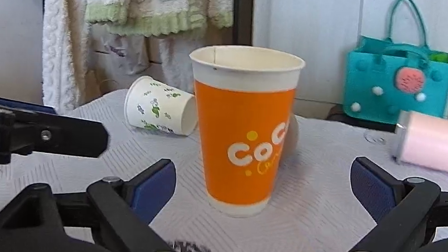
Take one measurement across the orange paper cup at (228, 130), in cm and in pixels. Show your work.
Actual span ~ 14.0 cm
Opposite edges: (210, 202), (251, 47)
Apparent span = sqrt((251 - 210)**2 + (202 - 47)**2) = 160 px
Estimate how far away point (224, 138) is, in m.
0.250
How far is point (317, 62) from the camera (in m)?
1.080
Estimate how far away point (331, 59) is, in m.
1.067
